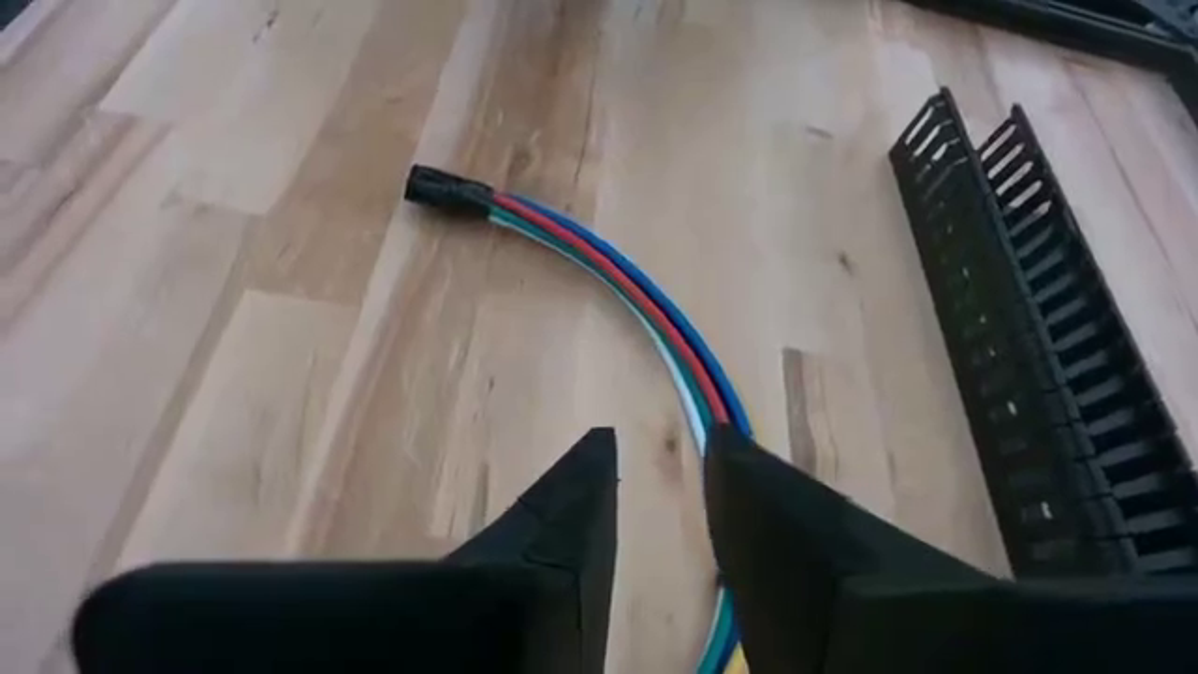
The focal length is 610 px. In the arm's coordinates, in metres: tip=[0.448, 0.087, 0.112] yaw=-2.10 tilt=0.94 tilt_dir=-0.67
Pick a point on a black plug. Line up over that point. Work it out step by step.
Black plug: at (444, 184)
Where the gripper would land: (571, 577)
Gap right in the picture ≈ -0.063 m
Gap up in the picture ≈ 0.159 m
Picture right, in the arm's axes = (cos(yaw), sin(yaw)) = (cos(-2.10), sin(-2.10)) = (-0.505, -0.863)
Picture up, in the arm's axes = (-sin(yaw), cos(yaw)) = (0.863, -0.505)
Move = gap right × picture right + gap up × picture up = -0.063 × (-0.505, -0.863) + 0.159 × (0.863, -0.505) = (0.169, -0.026) m
New position = tip + move = (0.448, 0.087) + (0.169, -0.026) = (0.617, 0.061) m
Distance to move = √(0.169² + (-0.026)²) = 0.171 m
Already lined up (within 0.02 m)? 0.171 ≥ 0.02, so no
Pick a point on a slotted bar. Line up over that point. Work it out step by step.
Slotted bar: at (1030, 356)
Where the gripper would land: (571, 577)
Gap right in the picture ≈ 0.186 m
Gap up in the picture ≈ 0.087 m
Picture right, in the arm's axes = (cos(yaw), sin(yaw)) = (cos(-2.10), sin(-2.10)) = (-0.505, -0.863)
Picture up, in the arm's axes = (-sin(yaw), cos(yaw)) = (0.863, -0.505)
Move = gap right × picture right + gap up × picture up = 0.186 × (-0.505, -0.863) + 0.087 × (0.863, -0.505) = (-0.019, -0.204) m
New position = tip + move = (0.448, 0.087) + (-0.019, -0.204) = (0.429, -0.117) m
Distance to move = √((-0.019)² + (-0.204)²) = 0.205 m
Already lined up (within 0.02 m)? 0.205 ≥ 0.02, so no
